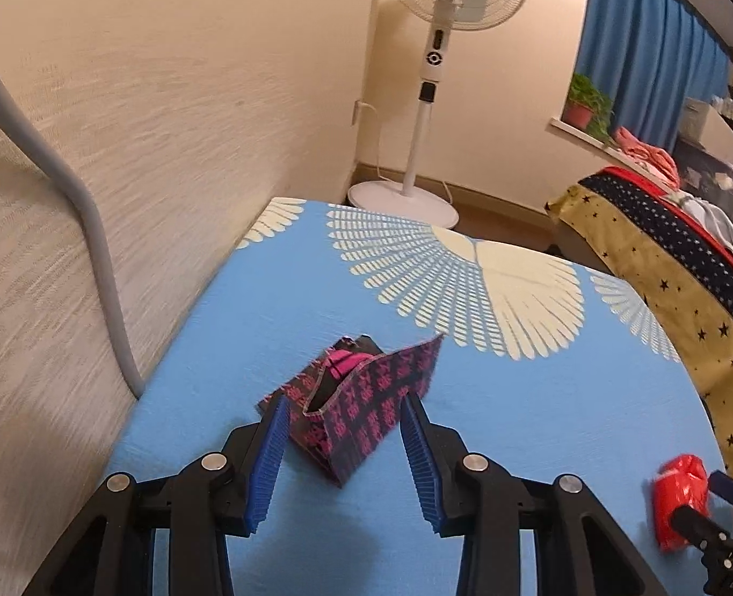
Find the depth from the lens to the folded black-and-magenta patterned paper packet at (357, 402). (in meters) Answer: 0.131 m
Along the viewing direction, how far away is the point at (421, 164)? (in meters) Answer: 1.244 m
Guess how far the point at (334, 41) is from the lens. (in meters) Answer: 0.404 m
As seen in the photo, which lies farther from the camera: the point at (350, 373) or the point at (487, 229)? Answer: The point at (487, 229)
